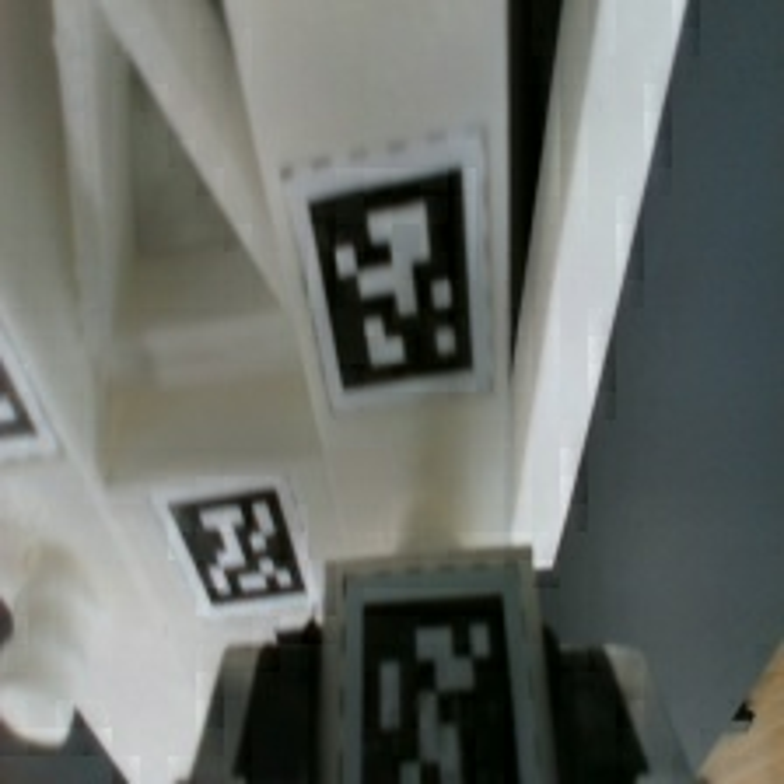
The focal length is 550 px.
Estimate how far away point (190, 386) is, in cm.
9.8
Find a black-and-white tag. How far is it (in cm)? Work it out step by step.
Pixel: (393, 250)
Opposite edges: (309, 289), (485, 260)
Size in pixels = √((485 − 309)² + (289 − 260)²) = 178 px
Actual size ≈ 2.4 cm
Distance from the camera = focal length × actual size ÷ size in pixels = 550 × 2.4 ÷ 178 = 7.4 cm
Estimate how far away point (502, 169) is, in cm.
6.9
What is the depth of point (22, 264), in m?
0.082
